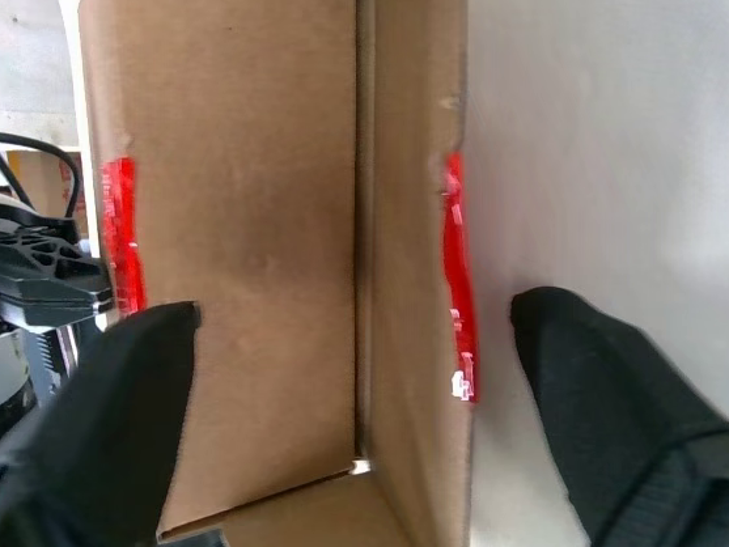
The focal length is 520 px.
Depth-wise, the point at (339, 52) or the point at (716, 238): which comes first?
point at (716, 238)
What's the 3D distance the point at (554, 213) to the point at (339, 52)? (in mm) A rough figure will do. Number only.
67
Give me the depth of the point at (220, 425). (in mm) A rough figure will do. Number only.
138
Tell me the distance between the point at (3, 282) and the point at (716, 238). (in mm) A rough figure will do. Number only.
205
